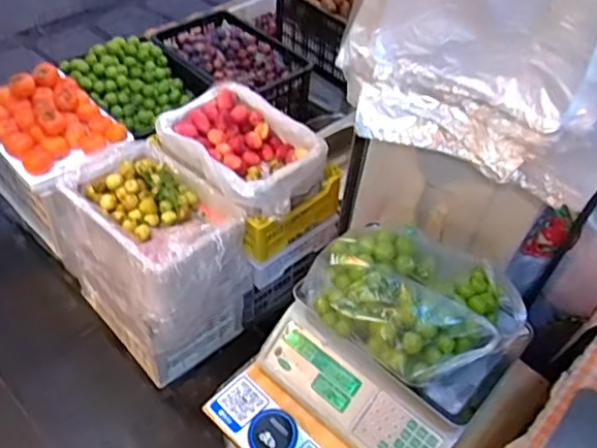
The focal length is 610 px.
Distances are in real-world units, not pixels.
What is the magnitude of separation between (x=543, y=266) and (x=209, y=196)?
0.766 metres

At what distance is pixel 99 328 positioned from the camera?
65.20 inches

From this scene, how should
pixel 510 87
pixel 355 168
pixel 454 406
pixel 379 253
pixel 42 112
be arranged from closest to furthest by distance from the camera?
pixel 510 87, pixel 379 253, pixel 454 406, pixel 355 168, pixel 42 112

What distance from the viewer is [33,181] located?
144.9 cm

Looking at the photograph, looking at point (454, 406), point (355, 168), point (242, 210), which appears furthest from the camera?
point (242, 210)

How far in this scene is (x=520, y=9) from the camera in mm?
709

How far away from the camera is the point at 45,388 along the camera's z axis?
1538 millimetres

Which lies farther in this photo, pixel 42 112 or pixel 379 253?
pixel 42 112

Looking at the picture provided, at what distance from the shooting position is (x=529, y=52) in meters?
0.728

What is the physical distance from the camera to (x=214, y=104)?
1.549 m

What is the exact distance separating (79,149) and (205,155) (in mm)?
363

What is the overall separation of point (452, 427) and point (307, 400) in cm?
23.0

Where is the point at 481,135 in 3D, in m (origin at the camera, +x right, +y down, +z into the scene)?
(0.251, -0.121, 0.830)

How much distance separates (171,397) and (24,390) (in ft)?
1.228

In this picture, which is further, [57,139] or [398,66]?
[57,139]

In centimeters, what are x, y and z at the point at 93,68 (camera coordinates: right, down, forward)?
(-60.9, -46.2, 180.0)

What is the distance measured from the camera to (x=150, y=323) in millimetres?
1346

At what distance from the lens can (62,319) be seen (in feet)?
5.481

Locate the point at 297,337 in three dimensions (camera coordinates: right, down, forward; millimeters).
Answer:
(-1, 181, 971)

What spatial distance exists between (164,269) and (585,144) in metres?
0.814

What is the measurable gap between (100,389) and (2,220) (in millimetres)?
748

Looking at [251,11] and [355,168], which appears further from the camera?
[251,11]

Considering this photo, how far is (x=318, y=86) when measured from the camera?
7.601 feet
